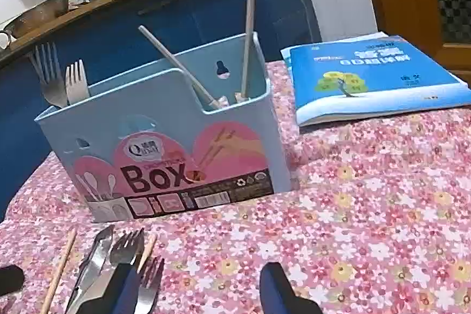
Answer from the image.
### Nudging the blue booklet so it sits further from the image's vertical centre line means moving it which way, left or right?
right

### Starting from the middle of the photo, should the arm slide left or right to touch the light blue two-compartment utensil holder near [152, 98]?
left

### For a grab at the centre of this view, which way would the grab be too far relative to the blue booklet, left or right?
left

